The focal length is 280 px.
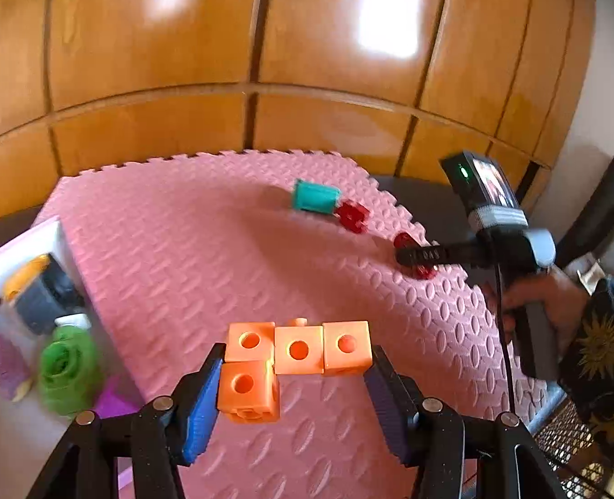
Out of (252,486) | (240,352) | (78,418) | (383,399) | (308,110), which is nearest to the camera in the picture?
(78,418)

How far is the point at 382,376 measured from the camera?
8.6cm

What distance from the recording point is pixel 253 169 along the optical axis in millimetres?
452

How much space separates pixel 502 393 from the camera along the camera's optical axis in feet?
0.66

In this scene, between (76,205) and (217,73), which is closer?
(76,205)

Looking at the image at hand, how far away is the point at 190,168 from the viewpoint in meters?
0.42

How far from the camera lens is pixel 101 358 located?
0.14 meters

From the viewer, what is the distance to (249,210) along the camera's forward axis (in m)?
0.35

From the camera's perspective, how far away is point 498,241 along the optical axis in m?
0.18

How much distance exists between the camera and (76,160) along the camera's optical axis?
36.8cm

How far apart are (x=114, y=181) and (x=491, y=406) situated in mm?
580

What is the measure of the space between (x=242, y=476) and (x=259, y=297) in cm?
15.6

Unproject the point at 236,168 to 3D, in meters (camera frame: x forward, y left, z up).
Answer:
(0.447, 0.116, 0.139)

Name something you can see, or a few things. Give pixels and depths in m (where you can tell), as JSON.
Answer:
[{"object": "green ribbed toy", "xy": [65, 372]}, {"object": "pink foam mat", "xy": [190, 257], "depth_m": 0.271}]

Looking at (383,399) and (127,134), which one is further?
(127,134)

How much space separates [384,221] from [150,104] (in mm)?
438

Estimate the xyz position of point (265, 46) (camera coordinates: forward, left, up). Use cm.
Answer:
(39.3, 6.8, 36.0)

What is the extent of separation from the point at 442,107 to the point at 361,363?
730 mm
